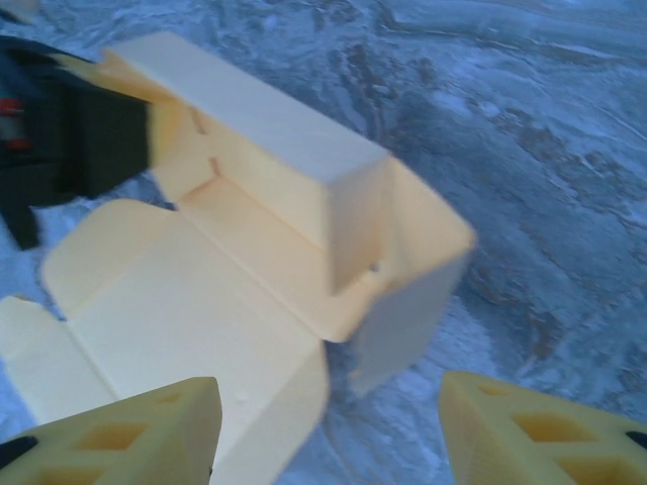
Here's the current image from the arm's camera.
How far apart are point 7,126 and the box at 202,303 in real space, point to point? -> roughly 12.9 cm
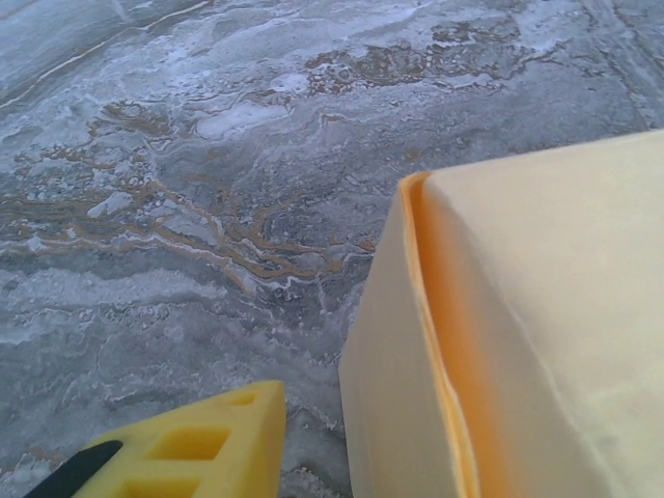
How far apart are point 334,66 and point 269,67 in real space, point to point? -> roughly 3.1 cm
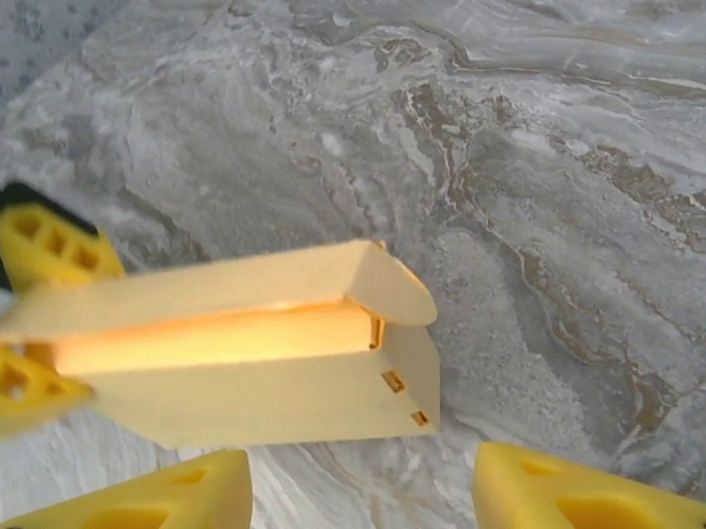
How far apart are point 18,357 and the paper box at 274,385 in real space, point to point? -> roughly 9.6 cm
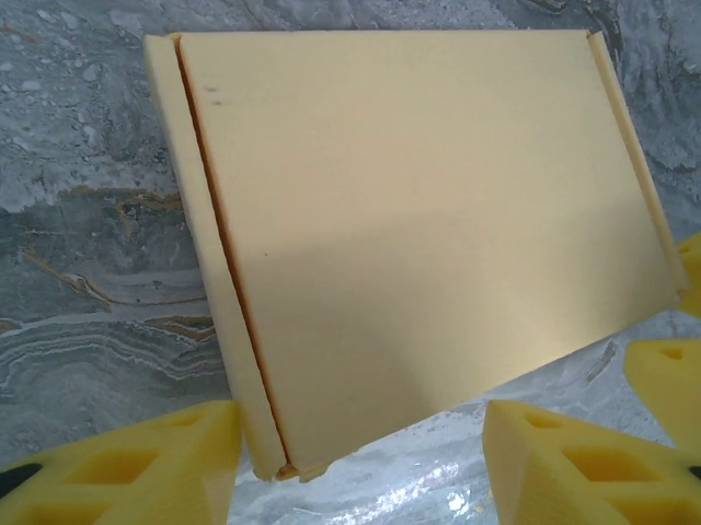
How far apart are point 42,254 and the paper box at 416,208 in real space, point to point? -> roughly 10.2 cm
